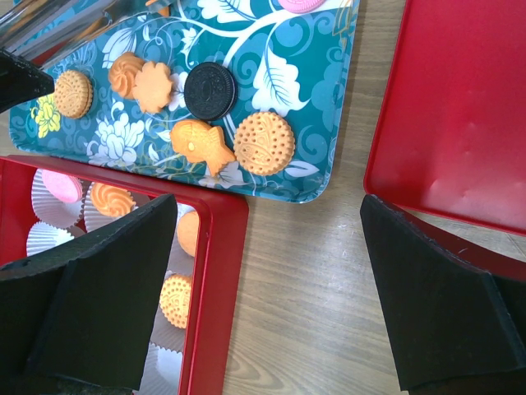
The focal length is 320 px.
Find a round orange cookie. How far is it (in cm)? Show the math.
Location: (264, 143)
Edges: (264, 112), (264, 174)
Span in pixels = 174 - 112 = 62 px
Real span: about 4.6 cm
Depth = focal length * real span / span in pixels = 320 * 4.6 / 62 = 23.7 cm
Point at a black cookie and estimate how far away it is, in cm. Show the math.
Location: (210, 86)
Edges: (210, 62), (210, 120)
Span in pixels = 120 - 62 = 58 px
Real span: about 4.6 cm
Depth = focal length * real span / span in pixels = 320 * 4.6 / 58 = 25.4 cm
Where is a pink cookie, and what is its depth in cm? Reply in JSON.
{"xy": [64, 187], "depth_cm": 32.9}
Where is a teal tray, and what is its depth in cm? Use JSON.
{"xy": [288, 59], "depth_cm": 24.1}
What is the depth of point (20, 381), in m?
0.065
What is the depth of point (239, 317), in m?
0.277
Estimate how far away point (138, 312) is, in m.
0.113
